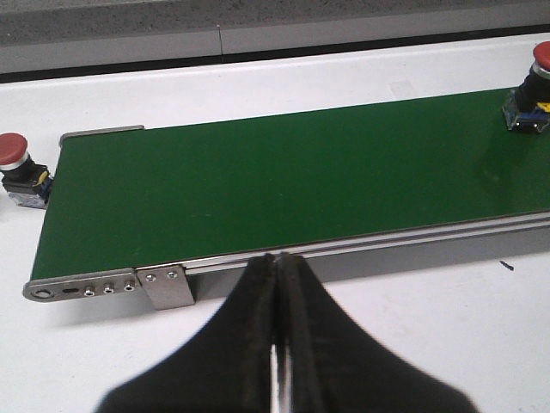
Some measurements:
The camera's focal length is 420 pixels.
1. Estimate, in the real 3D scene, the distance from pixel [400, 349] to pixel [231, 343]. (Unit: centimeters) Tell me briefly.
From pixel [400, 349] to pixel [231, 343] it is 30.9 centimeters.
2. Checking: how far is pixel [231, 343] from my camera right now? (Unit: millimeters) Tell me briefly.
From the lens, pixel [231, 343] is about 71 millimeters away.
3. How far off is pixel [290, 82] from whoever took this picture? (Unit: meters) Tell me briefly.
From where the picture was taken, pixel [290, 82] is about 0.556 meters away.
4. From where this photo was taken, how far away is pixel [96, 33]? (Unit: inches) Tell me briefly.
The z-distance from the camera to pixel [96, 33] is 20.6 inches.
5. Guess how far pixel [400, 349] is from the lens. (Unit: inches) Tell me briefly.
From the viewpoint of this photo, pixel [400, 349] is 13.5 inches away.
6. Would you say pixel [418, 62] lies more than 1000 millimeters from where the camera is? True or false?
false
